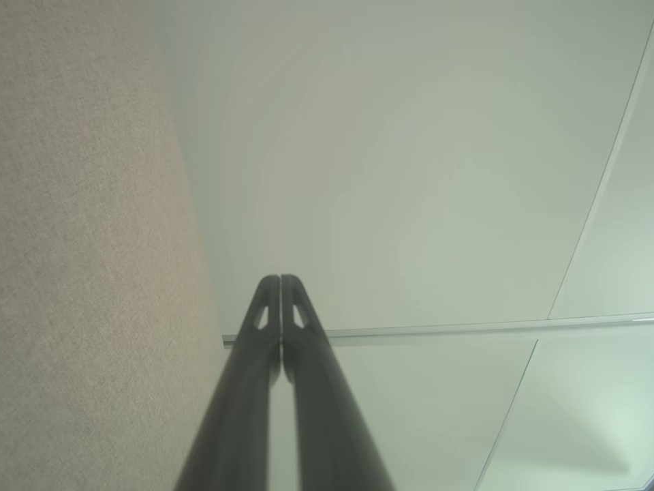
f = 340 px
Input: How far back from the lens is the spot at (57, 473)?
Options: 0.313 metres | 0.173 metres
Output: 0.173 metres
Input: Please identify which of the spot at (67, 393) and the spot at (525, 40) is nearest the camera.
Options: the spot at (67, 393) | the spot at (525, 40)
Output: the spot at (67, 393)
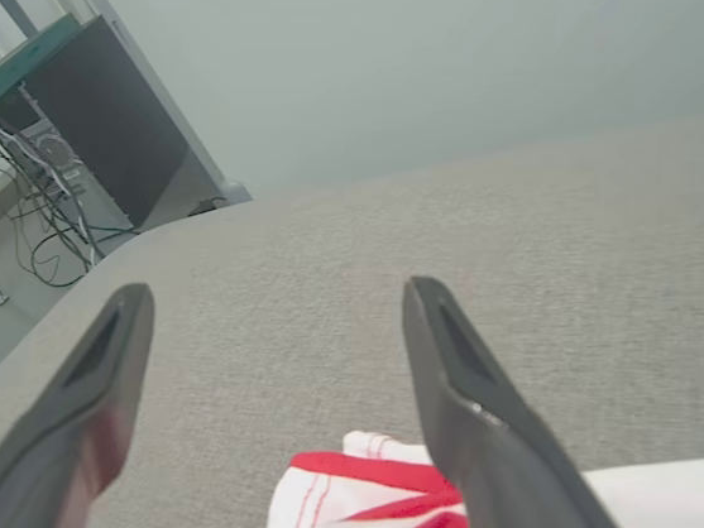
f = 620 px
Input: How far back from the lens is the spot at (252, 423)?
Options: 0.147 metres | 0.310 metres | 0.070 metres
Output: 0.310 metres
Input: Please identify which of the spot at (52, 342) and the spot at (480, 41) is nearest the camera.
Options: the spot at (480, 41) | the spot at (52, 342)
Output: the spot at (52, 342)
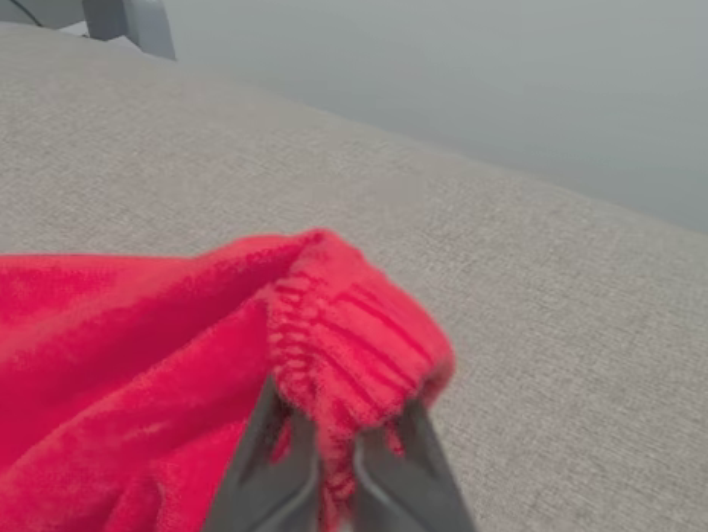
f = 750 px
Input: How far back from the lens is the spot at (393, 250)?
Options: 0.308 metres | 0.147 metres | 0.645 metres
Output: 0.308 metres
Input: Please identify which of the spot at (547, 380) and the spot at (580, 252) is nearest the camera.
Options: the spot at (580, 252) | the spot at (547, 380)
Output: the spot at (547, 380)
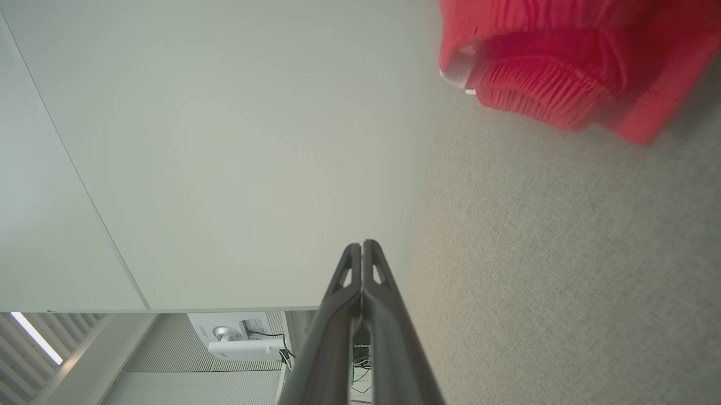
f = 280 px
Input: How far back from the lens is the spot at (474, 268)?
Options: 0.254 metres | 0.419 metres
Output: 0.254 metres
Input: Please identify which of the spot at (452, 354) and the spot at (565, 44) is nearest the camera.
Options: the spot at (565, 44) | the spot at (452, 354)
Output: the spot at (565, 44)
